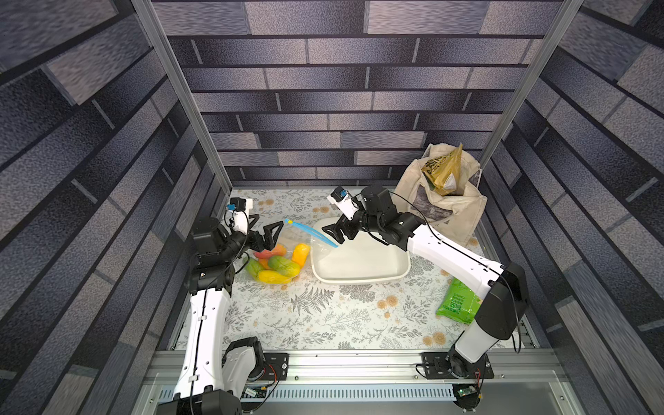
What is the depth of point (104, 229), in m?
0.598
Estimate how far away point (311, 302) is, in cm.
88.1
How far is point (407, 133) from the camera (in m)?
1.054
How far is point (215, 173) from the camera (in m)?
1.170
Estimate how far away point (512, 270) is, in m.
0.463
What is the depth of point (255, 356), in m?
0.657
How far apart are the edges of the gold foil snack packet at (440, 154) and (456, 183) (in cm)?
14.0
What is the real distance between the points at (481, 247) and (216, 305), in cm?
100.4
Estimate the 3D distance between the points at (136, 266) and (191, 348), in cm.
41.8
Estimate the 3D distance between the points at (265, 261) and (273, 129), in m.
0.533
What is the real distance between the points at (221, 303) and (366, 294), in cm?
54.2
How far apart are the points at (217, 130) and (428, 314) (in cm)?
106.9
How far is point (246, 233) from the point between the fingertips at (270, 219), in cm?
10.4
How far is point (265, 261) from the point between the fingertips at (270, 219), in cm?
23.5
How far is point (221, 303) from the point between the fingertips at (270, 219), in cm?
29.2
